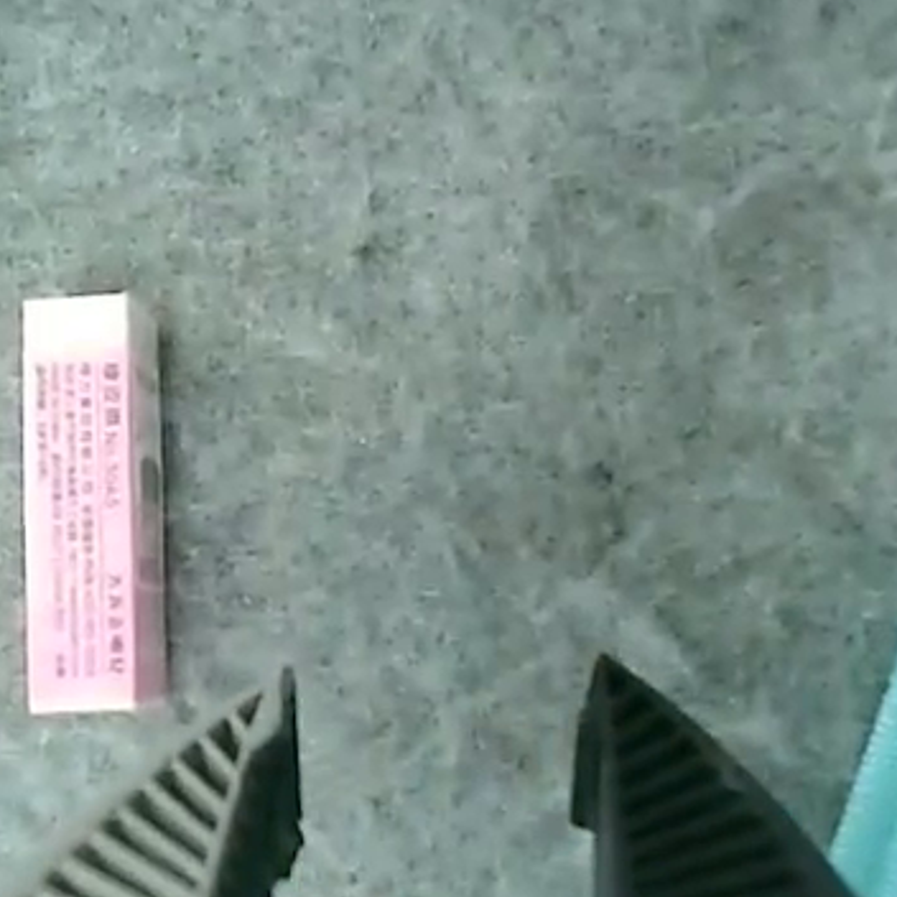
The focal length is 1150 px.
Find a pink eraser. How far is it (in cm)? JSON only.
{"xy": [90, 505], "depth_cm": 16.6}
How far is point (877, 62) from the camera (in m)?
0.161
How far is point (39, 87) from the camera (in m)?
0.170
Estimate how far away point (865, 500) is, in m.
0.162
